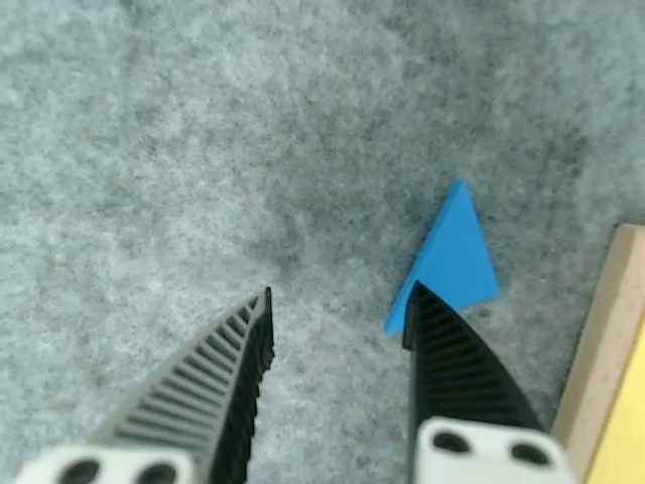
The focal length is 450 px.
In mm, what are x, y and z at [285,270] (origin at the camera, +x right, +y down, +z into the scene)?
(-11, 8, 135)

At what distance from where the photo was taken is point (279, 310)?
0.455ft

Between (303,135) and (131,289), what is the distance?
68 mm

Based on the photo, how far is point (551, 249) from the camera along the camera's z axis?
13.7 centimetres

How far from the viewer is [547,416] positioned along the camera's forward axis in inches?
6.00

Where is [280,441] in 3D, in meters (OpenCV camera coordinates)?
(-0.013, 0.065, 0.150)

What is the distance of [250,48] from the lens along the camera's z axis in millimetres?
120

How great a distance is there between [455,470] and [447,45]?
10.3 centimetres

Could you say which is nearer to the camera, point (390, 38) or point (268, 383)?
point (390, 38)

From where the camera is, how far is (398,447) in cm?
15.3

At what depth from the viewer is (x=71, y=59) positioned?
4.61 inches

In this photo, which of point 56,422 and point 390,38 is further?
point 56,422

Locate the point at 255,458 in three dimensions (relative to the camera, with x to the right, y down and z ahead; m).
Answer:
(-0.022, 0.071, 0.151)

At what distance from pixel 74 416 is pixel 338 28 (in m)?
0.140

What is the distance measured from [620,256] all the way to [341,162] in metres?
0.086

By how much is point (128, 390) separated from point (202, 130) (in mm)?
84

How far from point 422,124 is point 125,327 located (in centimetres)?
10.5

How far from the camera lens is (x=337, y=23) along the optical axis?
0.119 meters

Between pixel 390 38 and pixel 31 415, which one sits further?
pixel 31 415

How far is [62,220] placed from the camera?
12.7cm

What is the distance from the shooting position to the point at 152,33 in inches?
4.61
